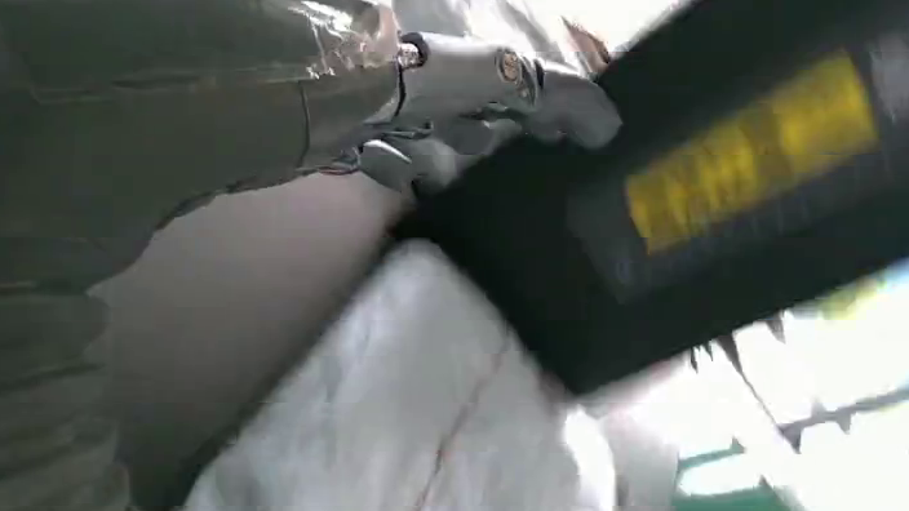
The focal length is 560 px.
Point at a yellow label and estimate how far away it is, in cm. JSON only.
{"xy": [798, 130], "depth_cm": 20.7}
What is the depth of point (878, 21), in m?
0.184
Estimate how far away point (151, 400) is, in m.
0.191
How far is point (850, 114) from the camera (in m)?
0.198
